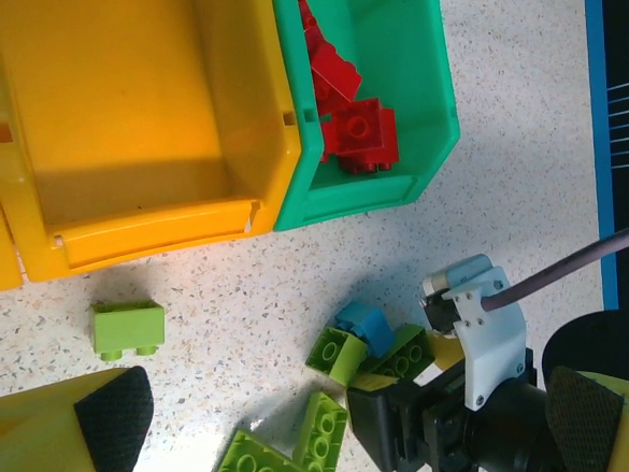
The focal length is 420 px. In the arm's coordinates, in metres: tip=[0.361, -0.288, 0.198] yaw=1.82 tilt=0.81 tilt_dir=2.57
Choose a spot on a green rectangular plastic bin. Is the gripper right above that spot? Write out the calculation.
Green rectangular plastic bin: at (383, 24)
Going straight down, the gripper lands at: (171, 313)
Offset right in the image ≈ 0.135 m
Offset up in the image ≈ 0.195 m
Image right, in the arm's axes = (cos(yaw), sin(yaw)) = (cos(1.82), sin(1.82)) = (-0.247, 0.969)
Image up, in the arm's axes = (-sin(yaw), cos(yaw)) = (-0.969, -0.247)
Move = offset right × image right + offset up × image up = 0.135 × (-0.247, 0.969) + 0.195 × (-0.969, -0.247) = (-0.222, 0.083) m
Target = tip + move = (0.361, -0.288) + (-0.222, 0.083) = (0.139, -0.205) m
Distance to move = √((-0.222)² + 0.083²) = 0.237 m
Lined up (within 0.02 m)? 0.237 ≥ 0.02, so no
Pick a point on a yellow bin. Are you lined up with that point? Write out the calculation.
Yellow bin: at (152, 139)
Going straight down, the gripper lands at: (171, 313)
Offset right in the image ≈ -0.006 m
Offset up in the image ≈ 0.097 m
Image right, in the arm's axes = (cos(yaw), sin(yaw)) = (cos(1.82), sin(1.82)) = (-0.247, 0.969)
Image up, in the arm's axes = (-sin(yaw), cos(yaw)) = (-0.969, -0.247)
Move = offset right × image right + offset up × image up = -0.006 × (-0.247, 0.969) + 0.097 × (-0.969, -0.247) = (-0.093, -0.030) m
Target = tip + move = (0.361, -0.288) + (-0.093, -0.030) = (0.268, -0.318) m
Distance to move = √((-0.093)² + (-0.030)²) = 0.098 m
Lined up (within 0.02 m)? 0.098 ≥ 0.02, so no
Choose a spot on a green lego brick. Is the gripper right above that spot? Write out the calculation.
Green lego brick: at (316, 453)
Going straight down, the gripper lands at: (171, 313)
Offset right in the image ≈ 0.094 m
Offset up in the image ≈ -0.098 m
Image right, in the arm's axes = (cos(yaw), sin(yaw)) = (cos(1.82), sin(1.82)) = (-0.247, 0.969)
Image up, in the arm's axes = (-sin(yaw), cos(yaw)) = (-0.969, -0.247)
Move = offset right × image right + offset up × image up = 0.094 × (-0.247, 0.969) + (-0.098) × (-0.969, -0.247) = (0.072, 0.115) m
Target = tip + move = (0.361, -0.288) + (0.072, 0.115) = (0.433, -0.173) m
Distance to move = √(0.072² + 0.115²) = 0.136 m
Lined up (within 0.02 m)? 0.136 ≥ 0.02, so no
